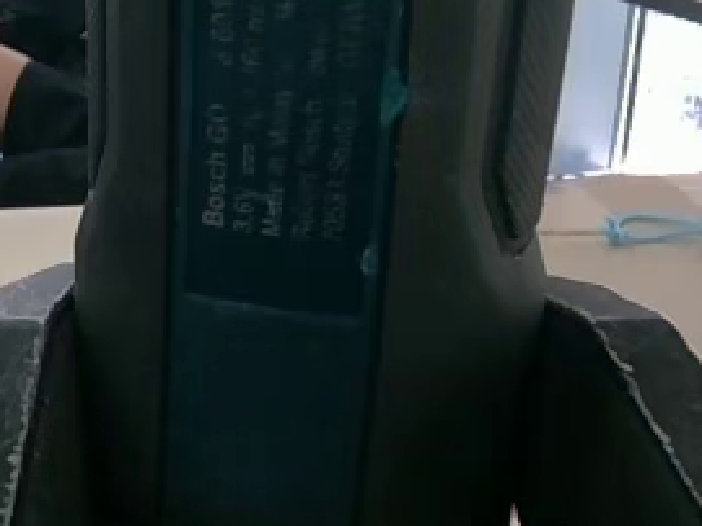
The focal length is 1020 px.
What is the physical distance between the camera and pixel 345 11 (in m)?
0.063

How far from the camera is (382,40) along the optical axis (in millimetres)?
64

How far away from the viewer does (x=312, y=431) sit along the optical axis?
0.076 m

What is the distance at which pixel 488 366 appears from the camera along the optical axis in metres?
0.077

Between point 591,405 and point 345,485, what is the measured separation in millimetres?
19

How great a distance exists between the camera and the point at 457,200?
2.72 inches

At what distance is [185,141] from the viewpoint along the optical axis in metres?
0.068

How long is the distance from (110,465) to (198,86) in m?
0.033

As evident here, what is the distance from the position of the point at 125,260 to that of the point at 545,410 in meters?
0.035

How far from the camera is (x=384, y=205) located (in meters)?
0.068

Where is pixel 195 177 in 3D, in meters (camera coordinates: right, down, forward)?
(-0.010, -0.006, 0.069)

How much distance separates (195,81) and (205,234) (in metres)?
0.011

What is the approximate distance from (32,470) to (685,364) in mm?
45

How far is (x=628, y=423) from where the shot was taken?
2.79 inches

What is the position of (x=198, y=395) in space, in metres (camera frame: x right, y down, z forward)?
(-0.011, 0.010, 0.076)

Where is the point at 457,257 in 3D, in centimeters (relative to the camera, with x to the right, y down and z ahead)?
(0.7, -0.1, 7.1)

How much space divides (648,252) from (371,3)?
1.947 ft

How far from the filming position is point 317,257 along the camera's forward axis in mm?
70
